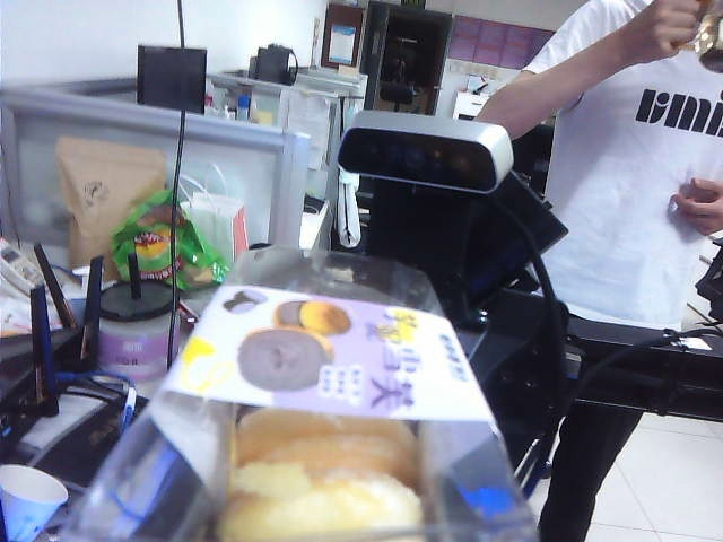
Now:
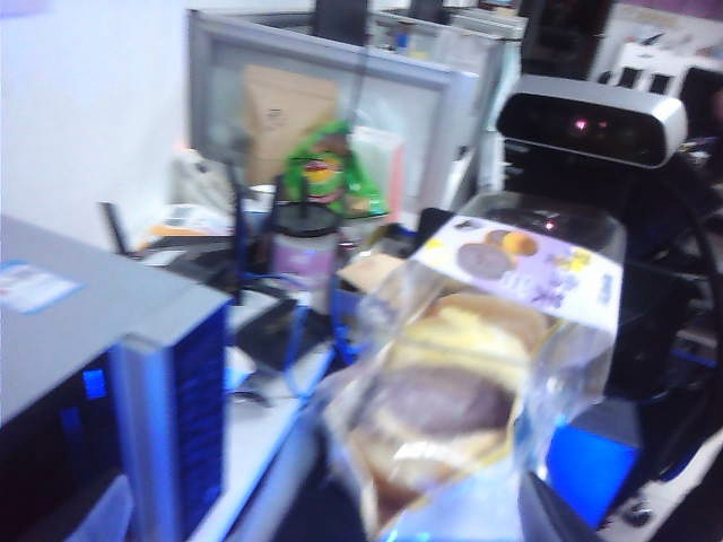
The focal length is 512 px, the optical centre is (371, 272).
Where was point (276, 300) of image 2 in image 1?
[100, 402]
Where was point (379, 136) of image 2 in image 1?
[216, 201]
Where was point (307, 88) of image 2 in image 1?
[130, 158]
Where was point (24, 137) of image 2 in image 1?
out of view
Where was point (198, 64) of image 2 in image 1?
[1, 141]
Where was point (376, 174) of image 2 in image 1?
[218, 241]
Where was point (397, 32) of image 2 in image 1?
[237, 93]
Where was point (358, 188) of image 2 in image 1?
[198, 258]
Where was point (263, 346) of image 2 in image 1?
[83, 461]
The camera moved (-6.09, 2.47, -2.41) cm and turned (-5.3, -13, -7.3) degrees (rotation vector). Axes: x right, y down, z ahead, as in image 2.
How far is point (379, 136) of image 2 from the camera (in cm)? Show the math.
Same point in image 1: (216, 201)
Lens distortion: small
With the camera's turn undone = (216, 201) rotated by (5.3, 13, 7.3) degrees = (348, 144)
Disparity in x = 348 − 379 = -31 px
Pixels from centre = 348 − 371 = -23 px
Depth = (focal length × move right − pixels from centre × move ahead) / disparity = (512 × (-6.09) − (-23) × (-2.41)) / (-31) = (-3118.08 − 55.43) / (-31) = -3173.51 / (-31) = 102.4 cm
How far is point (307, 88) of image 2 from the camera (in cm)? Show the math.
Same point in image 1: (130, 158)
Lens distortion: small
With the camera's turn undone = (130, 158) rotated by (5.3, 13, 7.3) degrees = (274, 96)
Disparity in x = 274 − 307 = -33 px
Pixels from centre = 274 − 371 = -97 px
Depth = (focal length × move right − pixels from centre × move ahead) / disparity = (512 × (-6.09) − (-97) × (-2.41)) / (-33) = (-3118.08 − 233.77) / (-33) = -3351.85 / (-33) = 101.6 cm
